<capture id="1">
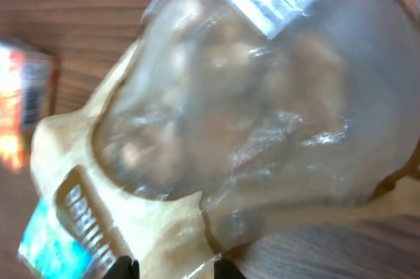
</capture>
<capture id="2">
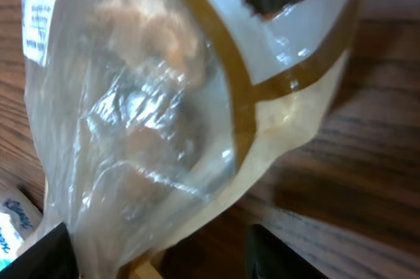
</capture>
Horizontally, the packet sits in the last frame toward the left.
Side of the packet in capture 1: left.
